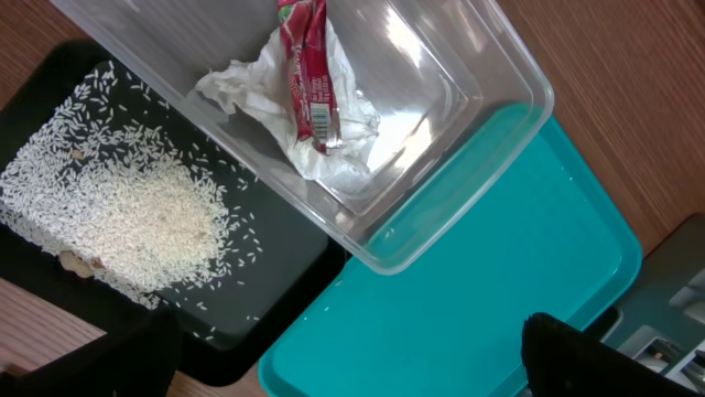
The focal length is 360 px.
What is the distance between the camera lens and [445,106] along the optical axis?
0.34 meters

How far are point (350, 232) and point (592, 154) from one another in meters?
0.29

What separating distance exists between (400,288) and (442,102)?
0.20 metres

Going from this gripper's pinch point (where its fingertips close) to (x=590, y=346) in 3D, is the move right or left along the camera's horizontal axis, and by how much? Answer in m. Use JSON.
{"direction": "right", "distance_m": 0.049}

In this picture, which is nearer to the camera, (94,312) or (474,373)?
(94,312)

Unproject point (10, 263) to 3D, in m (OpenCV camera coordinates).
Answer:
(-0.287, 0.053, 0.295)

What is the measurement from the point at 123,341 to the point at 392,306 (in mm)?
347

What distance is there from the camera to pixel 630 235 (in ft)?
1.41

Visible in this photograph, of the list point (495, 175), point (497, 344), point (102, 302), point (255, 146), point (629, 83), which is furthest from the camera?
point (497, 344)

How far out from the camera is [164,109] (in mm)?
296

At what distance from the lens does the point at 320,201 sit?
33.9 cm

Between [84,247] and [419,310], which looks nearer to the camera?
[84,247]

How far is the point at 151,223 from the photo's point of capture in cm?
31.7

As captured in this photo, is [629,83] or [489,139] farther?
[629,83]

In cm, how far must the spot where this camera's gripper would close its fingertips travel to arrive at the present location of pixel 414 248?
17.6

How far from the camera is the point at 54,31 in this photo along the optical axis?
268 millimetres

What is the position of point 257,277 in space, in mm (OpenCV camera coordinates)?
(-96, 76, 353)

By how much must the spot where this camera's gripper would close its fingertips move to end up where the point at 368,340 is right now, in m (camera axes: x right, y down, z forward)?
(0.017, 0.124, 0.306)

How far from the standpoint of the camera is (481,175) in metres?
0.27

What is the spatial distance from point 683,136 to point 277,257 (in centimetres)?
49.4

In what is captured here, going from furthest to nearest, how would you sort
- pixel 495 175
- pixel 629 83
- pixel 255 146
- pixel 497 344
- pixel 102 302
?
pixel 497 344, pixel 629 83, pixel 102 302, pixel 255 146, pixel 495 175

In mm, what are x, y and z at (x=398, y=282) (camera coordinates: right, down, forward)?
(47, 90, 390)

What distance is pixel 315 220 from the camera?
261 mm

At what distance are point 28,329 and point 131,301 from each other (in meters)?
0.09

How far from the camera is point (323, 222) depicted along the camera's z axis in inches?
10.33

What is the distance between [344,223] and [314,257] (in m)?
0.05

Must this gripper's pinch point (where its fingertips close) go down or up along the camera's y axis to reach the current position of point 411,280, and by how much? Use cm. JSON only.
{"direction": "down", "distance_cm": 5.5}
